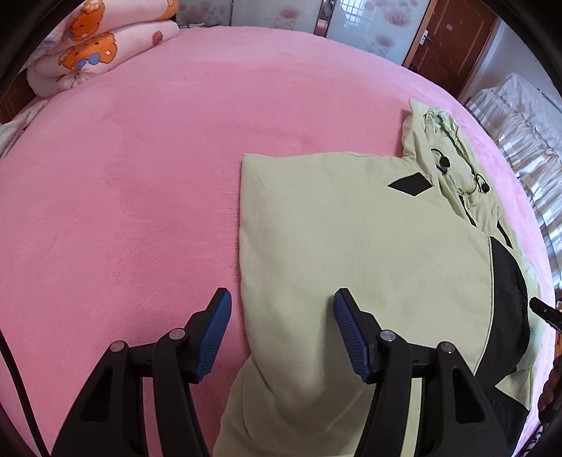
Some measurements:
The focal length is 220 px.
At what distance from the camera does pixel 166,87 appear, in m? Roughly 0.274 m.
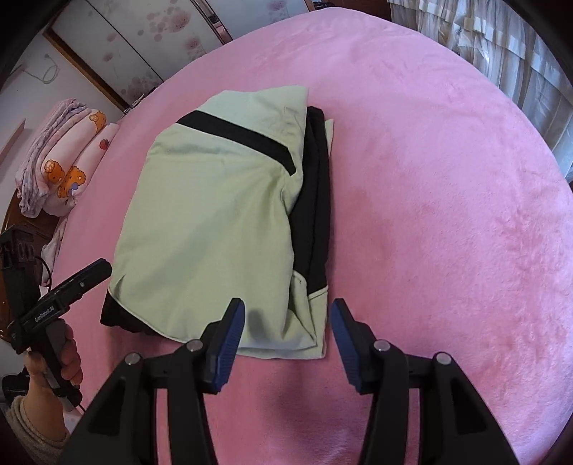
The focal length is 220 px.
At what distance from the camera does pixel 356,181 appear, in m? Roughly 0.187 m.
